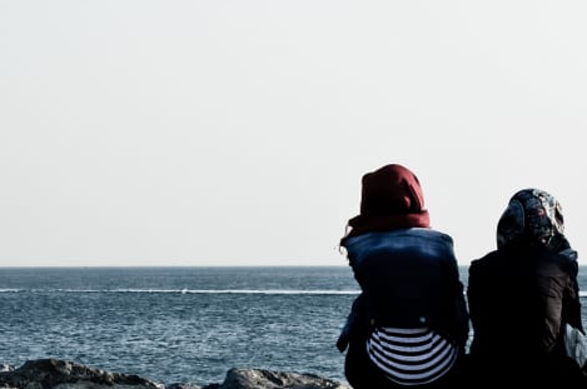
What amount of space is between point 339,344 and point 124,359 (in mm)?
24895

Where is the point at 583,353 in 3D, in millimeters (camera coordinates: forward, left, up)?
(6984, -1638, -896)

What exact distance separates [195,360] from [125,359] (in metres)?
1.88

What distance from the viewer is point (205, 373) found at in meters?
26.8

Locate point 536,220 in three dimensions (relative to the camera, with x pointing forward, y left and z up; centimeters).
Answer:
(707, -137, -15)

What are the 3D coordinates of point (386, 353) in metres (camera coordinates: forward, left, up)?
(7.15, -0.52, -0.91)

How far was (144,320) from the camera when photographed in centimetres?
5380

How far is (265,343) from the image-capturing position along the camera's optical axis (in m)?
37.5

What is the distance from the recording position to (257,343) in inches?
1476

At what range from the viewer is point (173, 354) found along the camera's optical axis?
33192mm

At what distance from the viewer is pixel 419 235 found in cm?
727

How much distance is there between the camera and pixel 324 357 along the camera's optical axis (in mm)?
31177

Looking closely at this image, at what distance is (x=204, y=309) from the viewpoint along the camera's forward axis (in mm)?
68326

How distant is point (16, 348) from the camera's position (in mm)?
37733
